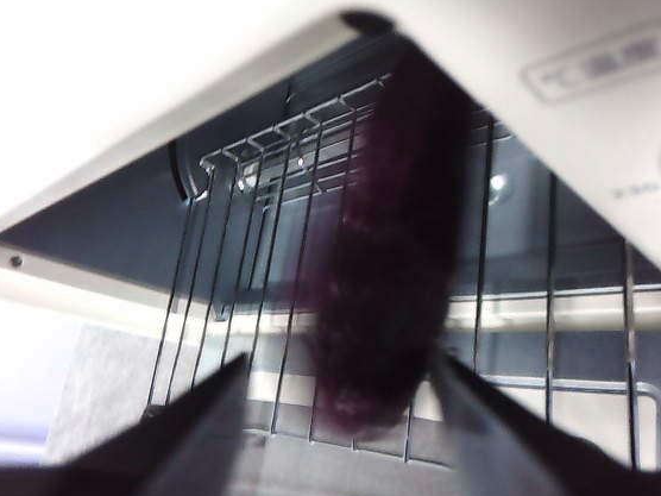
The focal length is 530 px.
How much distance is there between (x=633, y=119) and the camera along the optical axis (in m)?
0.061

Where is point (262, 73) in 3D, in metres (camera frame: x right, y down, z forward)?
(-0.010, -0.025, 0.077)

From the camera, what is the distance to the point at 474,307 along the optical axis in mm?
227

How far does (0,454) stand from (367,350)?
1.250 m

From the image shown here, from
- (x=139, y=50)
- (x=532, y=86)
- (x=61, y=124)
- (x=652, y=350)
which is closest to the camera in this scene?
(x=532, y=86)

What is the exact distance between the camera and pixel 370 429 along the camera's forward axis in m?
0.121

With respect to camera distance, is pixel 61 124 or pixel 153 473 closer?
pixel 153 473

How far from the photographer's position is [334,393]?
0.122m

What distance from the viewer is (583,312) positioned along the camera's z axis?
0.203 meters

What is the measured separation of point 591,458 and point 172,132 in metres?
0.090

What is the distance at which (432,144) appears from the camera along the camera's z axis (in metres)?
0.131

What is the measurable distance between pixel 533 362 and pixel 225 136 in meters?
0.220

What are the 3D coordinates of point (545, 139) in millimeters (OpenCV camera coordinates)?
(28, -14, 69)

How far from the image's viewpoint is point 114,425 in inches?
19.32

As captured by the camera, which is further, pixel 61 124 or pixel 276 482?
pixel 276 482

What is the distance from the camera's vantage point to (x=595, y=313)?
0.201m

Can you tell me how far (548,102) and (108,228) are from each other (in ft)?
0.910

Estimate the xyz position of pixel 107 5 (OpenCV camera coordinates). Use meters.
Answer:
(-0.030, -0.033, 0.075)

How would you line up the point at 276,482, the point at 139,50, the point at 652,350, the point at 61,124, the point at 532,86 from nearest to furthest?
the point at 532,86 < the point at 139,50 < the point at 61,124 < the point at 652,350 < the point at 276,482

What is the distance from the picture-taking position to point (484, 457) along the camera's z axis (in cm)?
9.6

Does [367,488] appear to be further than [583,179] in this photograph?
Yes

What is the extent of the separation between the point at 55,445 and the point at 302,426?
389 mm

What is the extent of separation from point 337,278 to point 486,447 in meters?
0.050
